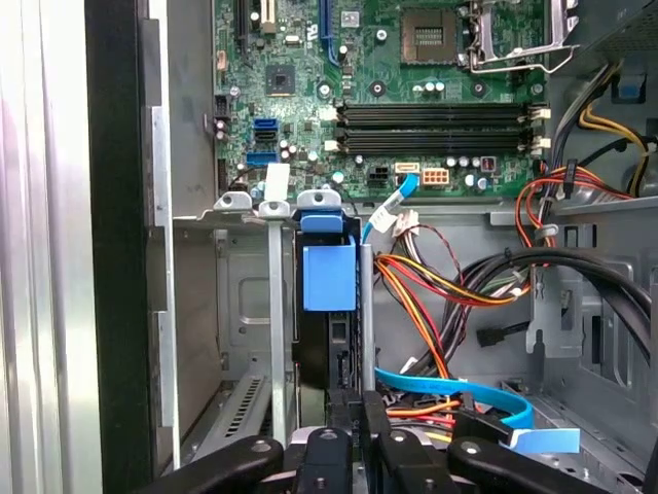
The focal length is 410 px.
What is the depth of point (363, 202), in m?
0.31
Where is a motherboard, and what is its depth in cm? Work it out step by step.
Position in the image: (355, 92)
Edge pixels: (215, 99), (545, 99)
Size in the image = 545 - 215 = 330 px
Actual size ≈ 24.6 cm
Distance from the camera = focal length · actual size / size in the image = 410 · 24.6 / 330 = 30.6 cm
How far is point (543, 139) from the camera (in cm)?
28.5
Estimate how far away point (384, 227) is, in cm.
25.1
